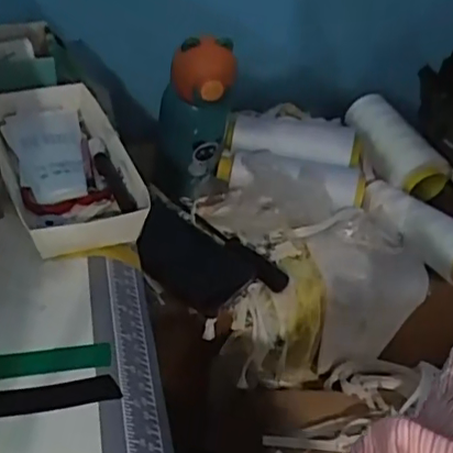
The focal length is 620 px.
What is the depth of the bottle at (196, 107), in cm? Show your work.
Edges: (208, 35), (179, 197)
Physical size: about 19.9 cm
Apparent size = sqrt((208 - 179)^2 + (197 - 35)^2) = 165 px
Depth = focal length * physical size / apparent size = 620 * 19.9 / 165 = 74.8 cm
